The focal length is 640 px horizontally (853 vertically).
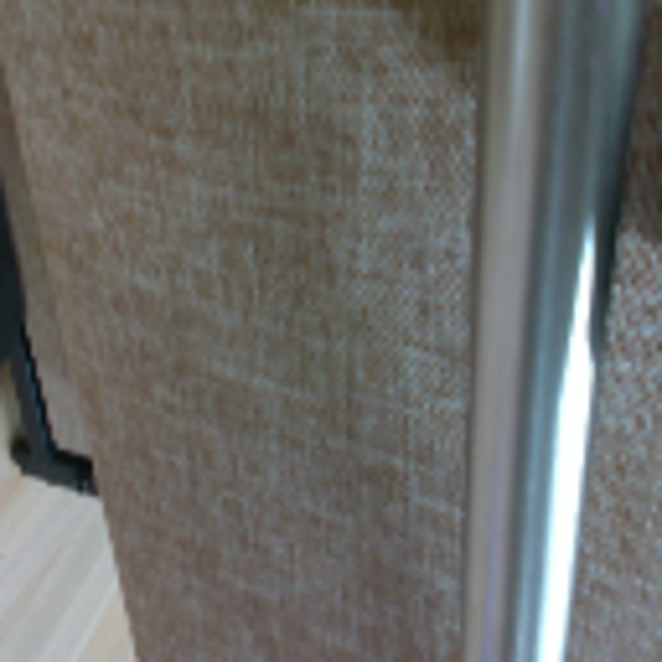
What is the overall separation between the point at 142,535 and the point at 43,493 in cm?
30.1

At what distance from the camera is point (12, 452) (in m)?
0.386

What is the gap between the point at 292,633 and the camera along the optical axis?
0.131 meters

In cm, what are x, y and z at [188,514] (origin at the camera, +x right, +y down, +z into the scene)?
(-2.9, 2.9, 13.2)

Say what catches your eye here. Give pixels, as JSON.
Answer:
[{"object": "silver bar handle", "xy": [535, 338]}]

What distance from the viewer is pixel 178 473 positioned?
0.128 meters

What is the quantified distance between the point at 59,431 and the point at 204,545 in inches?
10.43

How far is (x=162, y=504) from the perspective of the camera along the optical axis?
0.440ft

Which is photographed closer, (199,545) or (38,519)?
(199,545)

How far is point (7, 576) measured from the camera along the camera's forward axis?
389mm

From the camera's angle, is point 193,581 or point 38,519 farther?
point 38,519

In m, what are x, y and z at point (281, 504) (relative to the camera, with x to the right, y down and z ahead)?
(-0.009, 0.024, 0.119)

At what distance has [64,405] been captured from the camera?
35.4cm

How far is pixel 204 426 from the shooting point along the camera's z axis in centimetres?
12.0

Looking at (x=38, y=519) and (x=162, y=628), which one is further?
(x=38, y=519)

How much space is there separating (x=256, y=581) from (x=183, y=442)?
2.6 centimetres

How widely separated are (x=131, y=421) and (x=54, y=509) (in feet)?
1.049

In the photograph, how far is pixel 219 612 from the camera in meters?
0.139
